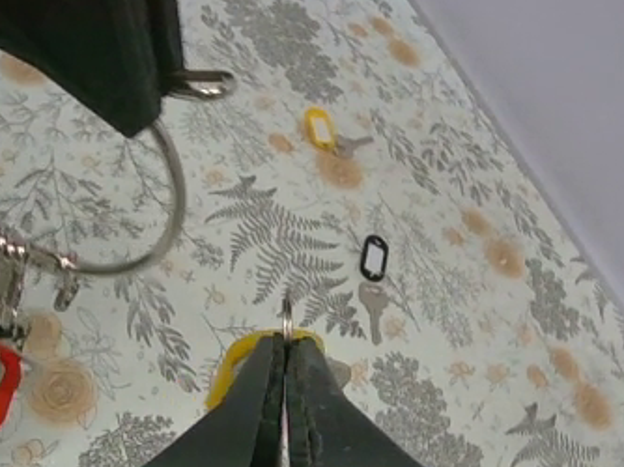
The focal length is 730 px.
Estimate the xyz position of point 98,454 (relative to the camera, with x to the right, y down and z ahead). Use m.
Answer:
(-0.120, 0.125, 0.403)

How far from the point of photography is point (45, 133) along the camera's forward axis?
0.52 m

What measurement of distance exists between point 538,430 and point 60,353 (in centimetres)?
36.2

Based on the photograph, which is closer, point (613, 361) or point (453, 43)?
point (613, 361)

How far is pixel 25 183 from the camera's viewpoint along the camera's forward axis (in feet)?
1.59

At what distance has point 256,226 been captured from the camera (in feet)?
1.82

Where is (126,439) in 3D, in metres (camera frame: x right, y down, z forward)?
(-0.107, 0.119, 0.415)

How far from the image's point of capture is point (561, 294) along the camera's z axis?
2.221ft

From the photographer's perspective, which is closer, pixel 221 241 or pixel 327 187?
pixel 221 241

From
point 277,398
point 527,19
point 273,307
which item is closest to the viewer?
point 277,398

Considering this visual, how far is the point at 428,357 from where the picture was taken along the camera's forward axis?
0.56 metres

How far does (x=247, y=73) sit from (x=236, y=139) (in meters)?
0.09

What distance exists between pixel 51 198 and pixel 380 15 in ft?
1.53

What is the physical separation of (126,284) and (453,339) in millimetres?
261

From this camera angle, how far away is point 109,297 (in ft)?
1.52

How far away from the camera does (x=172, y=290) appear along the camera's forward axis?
0.49 m

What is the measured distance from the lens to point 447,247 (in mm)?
641
